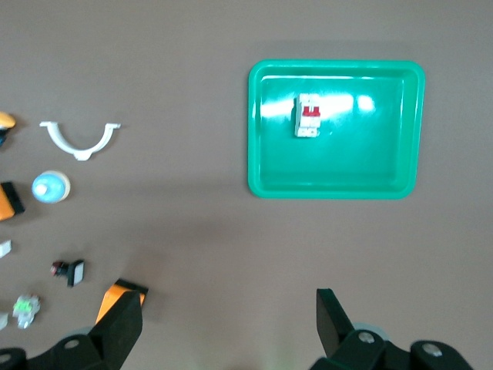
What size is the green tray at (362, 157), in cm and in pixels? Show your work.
Real size ~ 33.3 cm
Edges: (248, 129), (420, 129)
Size in pixels = 420 - 248 = 172 px
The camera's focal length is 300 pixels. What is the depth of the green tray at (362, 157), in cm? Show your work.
Distance = focal length * real size / size in pixels = 300 * 33.3 / 172 = 58.1 cm
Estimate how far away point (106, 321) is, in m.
0.118
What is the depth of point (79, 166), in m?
0.615
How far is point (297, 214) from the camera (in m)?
0.627
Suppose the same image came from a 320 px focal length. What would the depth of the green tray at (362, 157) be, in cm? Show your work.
Distance = focal length * real size / size in pixels = 320 * 33.3 / 172 = 62.0 cm
